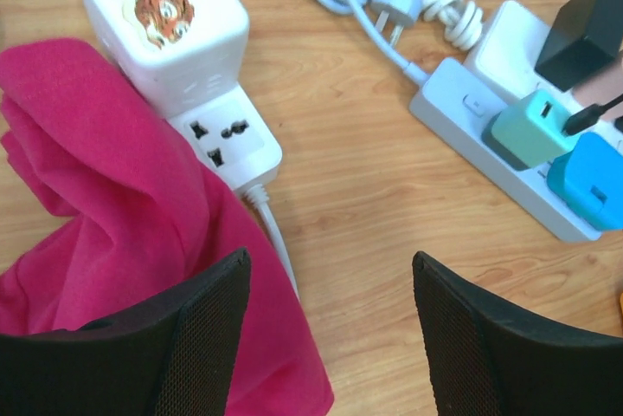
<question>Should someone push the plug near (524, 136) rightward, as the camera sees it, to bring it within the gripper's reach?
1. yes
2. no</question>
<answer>2. no</answer>
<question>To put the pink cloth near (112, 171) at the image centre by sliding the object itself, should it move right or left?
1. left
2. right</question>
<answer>2. right</answer>
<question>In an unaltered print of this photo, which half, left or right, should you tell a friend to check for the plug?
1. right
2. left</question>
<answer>1. right</answer>
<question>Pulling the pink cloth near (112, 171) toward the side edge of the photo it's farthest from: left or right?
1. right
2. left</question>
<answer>1. right</answer>
